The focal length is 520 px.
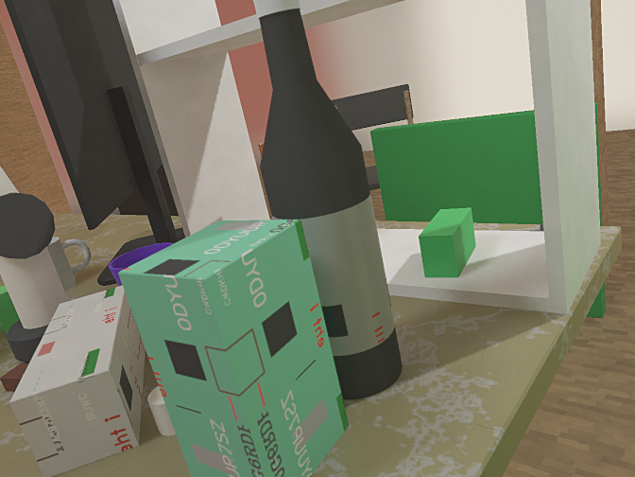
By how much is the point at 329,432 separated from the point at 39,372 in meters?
0.232

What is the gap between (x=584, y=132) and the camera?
19.26 inches

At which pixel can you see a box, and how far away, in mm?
(240, 348), 282 mm

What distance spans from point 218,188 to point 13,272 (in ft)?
0.969

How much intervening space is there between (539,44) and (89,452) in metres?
0.457

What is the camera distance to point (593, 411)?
143.1 centimetres

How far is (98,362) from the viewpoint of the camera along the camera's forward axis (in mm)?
396

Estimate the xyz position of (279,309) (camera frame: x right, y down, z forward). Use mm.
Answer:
(-23, 43, 309)

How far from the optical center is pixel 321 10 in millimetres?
497

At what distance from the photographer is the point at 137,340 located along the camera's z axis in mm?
530

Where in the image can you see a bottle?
(327, 205)

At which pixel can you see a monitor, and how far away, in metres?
[94,113], 0.710 metres

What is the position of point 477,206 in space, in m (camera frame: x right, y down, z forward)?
(0.604, -0.119, 1.967)

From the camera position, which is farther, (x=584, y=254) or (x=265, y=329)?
(x=584, y=254)

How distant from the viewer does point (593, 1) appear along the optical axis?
1.729 m

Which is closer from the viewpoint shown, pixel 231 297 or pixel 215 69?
pixel 231 297

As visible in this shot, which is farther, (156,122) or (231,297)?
(156,122)

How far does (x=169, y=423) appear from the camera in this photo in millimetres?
405

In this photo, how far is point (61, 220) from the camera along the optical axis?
55.58 inches

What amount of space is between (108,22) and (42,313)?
57.0 cm
